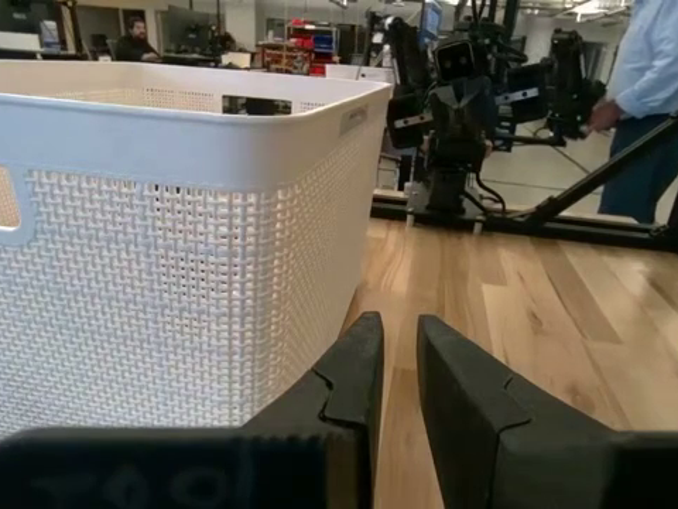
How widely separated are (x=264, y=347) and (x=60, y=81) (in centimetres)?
36.7

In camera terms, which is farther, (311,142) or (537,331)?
(537,331)

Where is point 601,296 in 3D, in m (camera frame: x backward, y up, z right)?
(-0.513, -0.048, 0.304)

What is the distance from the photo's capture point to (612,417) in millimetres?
333

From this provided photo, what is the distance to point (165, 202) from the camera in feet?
0.534

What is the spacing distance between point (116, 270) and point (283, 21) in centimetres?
462.2

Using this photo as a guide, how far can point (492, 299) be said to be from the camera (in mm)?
499

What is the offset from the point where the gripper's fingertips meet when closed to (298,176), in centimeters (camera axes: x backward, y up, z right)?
(-7.2, 5.1, -3.1)

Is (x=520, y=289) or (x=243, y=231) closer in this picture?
(x=243, y=231)

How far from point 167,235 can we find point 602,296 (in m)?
0.507

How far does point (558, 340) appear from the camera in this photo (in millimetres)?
428

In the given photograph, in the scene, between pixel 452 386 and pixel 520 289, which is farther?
pixel 520 289

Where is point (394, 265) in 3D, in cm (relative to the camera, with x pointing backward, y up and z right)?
(-56.6, -1.3, 7.0)

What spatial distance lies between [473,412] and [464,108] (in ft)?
1.574

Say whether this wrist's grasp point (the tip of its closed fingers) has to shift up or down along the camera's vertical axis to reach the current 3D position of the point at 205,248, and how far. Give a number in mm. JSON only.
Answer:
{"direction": "up", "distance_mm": 22}

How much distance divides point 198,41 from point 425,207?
14.652 ft

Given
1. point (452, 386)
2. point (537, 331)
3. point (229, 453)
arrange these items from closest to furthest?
point (229, 453) → point (452, 386) → point (537, 331)

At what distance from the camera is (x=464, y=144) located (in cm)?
67.3

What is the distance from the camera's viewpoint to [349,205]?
0.319 meters

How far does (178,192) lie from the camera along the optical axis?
16.0cm

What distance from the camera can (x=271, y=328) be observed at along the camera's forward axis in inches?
7.67

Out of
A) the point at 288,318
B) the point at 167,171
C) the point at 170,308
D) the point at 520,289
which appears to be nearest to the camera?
the point at 167,171

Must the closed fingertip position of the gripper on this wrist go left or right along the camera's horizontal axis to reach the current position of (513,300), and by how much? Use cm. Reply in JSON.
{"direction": "right", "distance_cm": 17.8}

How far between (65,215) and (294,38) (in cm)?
451.5

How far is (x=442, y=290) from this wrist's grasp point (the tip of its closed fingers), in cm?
41.6

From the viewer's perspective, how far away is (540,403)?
64mm

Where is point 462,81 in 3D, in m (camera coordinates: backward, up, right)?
(-0.529, 0.203, 0.145)
